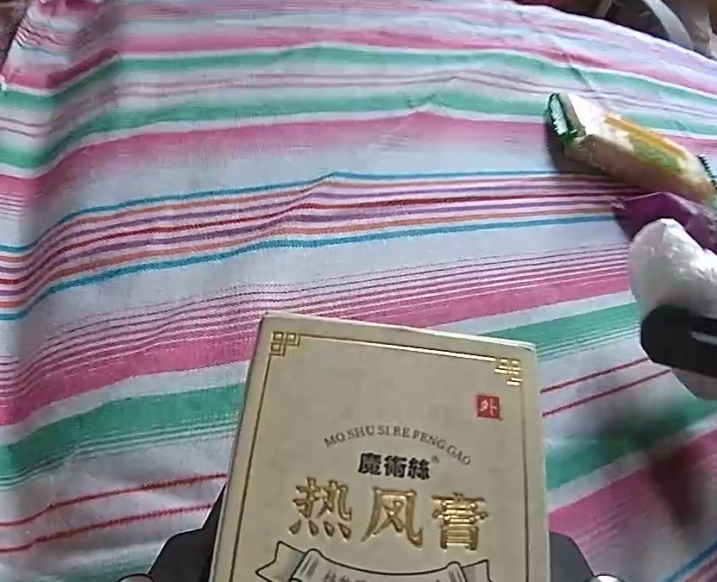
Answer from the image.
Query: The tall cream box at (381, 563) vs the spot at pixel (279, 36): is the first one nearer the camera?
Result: Yes
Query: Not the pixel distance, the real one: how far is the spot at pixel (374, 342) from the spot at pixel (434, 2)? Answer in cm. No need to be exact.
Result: 33
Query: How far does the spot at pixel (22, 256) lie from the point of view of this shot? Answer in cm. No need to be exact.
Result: 17
